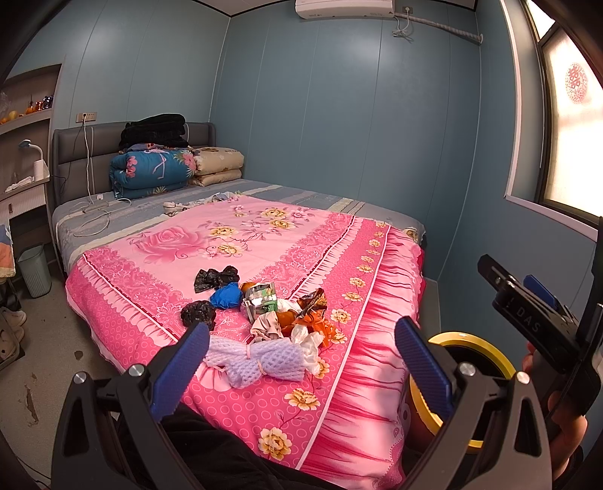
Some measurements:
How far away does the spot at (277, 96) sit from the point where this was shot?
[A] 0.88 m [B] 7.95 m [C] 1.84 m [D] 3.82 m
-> [C] 1.84 m
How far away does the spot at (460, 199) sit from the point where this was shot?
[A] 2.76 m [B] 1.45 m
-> [B] 1.45 m
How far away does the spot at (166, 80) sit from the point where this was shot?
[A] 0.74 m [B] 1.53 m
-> [B] 1.53 m
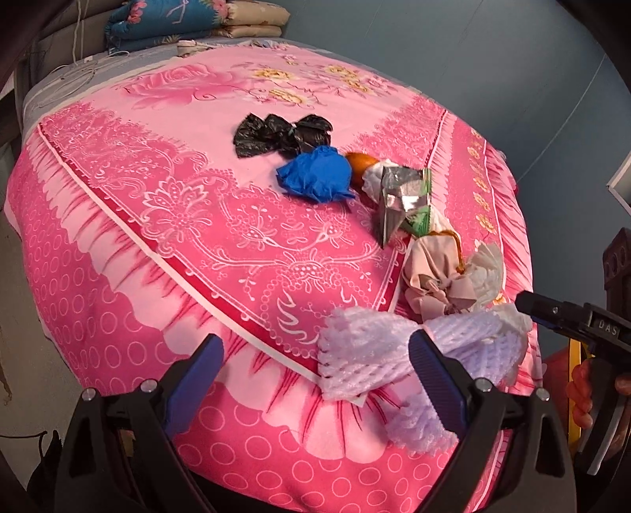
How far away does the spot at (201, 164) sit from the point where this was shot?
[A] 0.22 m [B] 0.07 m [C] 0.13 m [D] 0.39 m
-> [A] 0.22 m
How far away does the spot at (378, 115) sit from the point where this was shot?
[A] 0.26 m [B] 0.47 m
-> [B] 0.47 m
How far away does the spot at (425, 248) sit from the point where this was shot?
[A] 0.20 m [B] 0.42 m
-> [A] 0.20 m
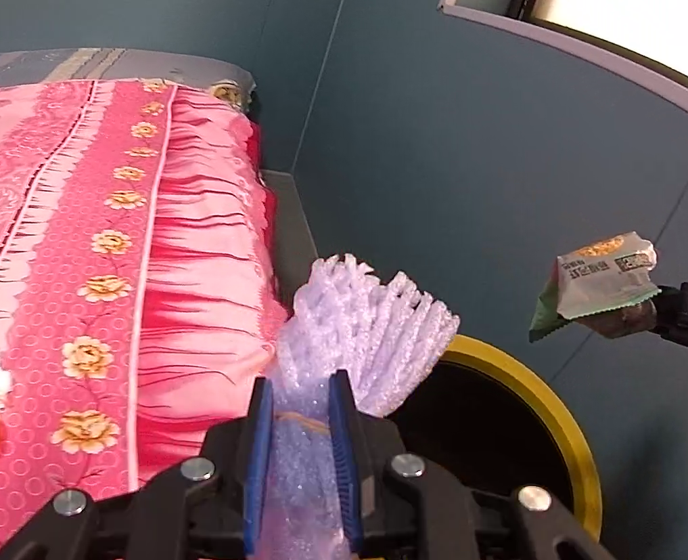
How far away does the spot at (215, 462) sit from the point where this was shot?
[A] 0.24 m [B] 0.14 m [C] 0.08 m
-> [C] 0.08 m
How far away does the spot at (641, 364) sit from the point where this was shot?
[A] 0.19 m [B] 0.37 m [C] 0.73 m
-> [B] 0.37 m
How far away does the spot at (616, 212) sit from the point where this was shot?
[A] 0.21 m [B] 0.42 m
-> [B] 0.42 m
